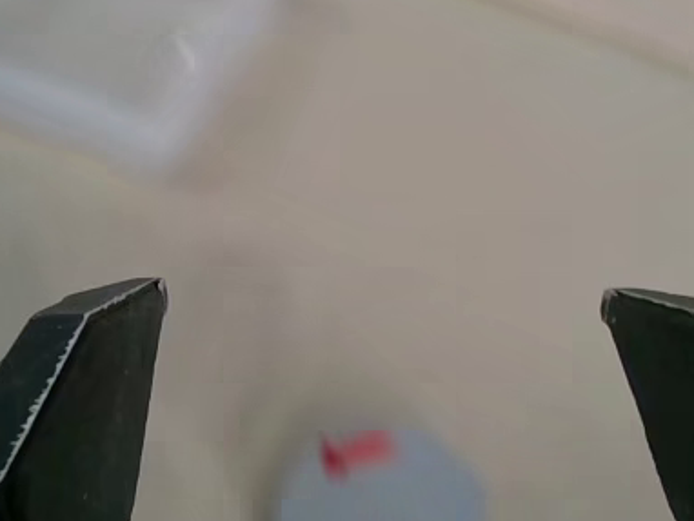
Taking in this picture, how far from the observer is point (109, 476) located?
78mm

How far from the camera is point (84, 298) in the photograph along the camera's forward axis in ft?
0.283

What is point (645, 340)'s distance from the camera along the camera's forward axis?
0.303 feet

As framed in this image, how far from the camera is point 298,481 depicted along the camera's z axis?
17.4 centimetres

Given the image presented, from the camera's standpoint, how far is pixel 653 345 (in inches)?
3.55

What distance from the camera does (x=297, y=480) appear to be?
6.85 inches

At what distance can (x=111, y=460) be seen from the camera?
78 mm

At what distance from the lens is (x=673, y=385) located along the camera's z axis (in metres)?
0.086

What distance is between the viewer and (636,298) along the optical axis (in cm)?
9.4
